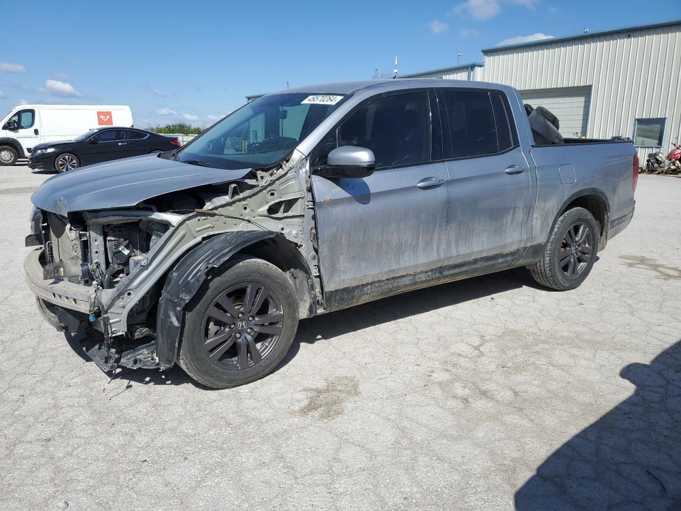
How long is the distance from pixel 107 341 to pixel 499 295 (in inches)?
146

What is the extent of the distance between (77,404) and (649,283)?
18.2 ft

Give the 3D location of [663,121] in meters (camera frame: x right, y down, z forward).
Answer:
(11.01, -4.57, 18.78)

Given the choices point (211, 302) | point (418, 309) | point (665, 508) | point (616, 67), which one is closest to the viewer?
point (665, 508)

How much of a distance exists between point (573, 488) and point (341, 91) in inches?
118

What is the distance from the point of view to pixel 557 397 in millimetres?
3512

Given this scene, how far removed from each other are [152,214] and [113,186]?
0.37 meters

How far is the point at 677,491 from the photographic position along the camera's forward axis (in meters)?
2.62

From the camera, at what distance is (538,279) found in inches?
215

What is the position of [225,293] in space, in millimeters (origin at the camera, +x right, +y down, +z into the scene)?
(-708, 231, 3396)

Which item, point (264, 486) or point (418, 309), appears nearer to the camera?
point (264, 486)

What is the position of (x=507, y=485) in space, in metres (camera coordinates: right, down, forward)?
(0.81, 1.11, 2.67)

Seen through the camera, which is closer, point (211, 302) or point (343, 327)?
point (211, 302)

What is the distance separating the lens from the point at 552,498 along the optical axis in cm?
257

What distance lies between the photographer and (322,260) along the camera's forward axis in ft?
12.3

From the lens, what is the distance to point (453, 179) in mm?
4266

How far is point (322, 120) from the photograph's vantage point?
3.85m

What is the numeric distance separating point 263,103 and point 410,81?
1.26 meters

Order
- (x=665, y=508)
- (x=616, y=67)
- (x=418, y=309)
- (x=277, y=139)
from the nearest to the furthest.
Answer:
1. (x=665, y=508)
2. (x=277, y=139)
3. (x=418, y=309)
4. (x=616, y=67)

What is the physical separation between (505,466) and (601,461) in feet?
1.67

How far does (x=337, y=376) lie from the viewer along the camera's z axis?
3.78m

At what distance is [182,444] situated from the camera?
9.85 ft

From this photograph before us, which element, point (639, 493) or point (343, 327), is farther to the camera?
point (343, 327)
